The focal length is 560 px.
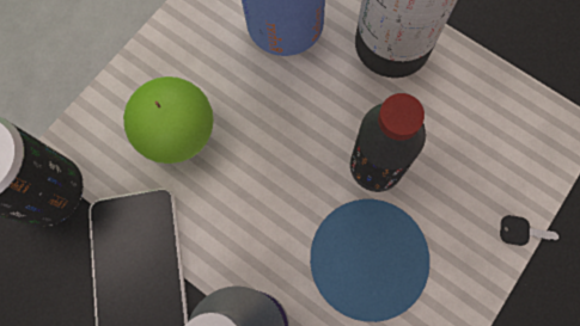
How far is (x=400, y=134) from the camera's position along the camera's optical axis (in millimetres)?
372

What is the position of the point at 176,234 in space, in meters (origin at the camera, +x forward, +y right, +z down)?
(0.500, -0.098, 0.061)

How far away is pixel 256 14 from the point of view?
1.560 feet

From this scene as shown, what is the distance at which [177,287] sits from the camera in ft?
1.604

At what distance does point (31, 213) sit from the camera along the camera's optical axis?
458 millimetres

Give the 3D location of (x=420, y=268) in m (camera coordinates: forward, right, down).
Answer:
(0.490, 0.113, 0.090)

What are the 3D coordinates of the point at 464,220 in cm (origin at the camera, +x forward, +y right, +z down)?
(50.3, 15.7, 5.1)

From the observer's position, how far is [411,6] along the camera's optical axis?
1.331ft

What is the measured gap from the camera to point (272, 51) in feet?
1.759

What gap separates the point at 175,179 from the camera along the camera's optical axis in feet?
1.705

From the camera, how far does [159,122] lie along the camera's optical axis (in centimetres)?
46.1

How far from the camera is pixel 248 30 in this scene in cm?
54.2
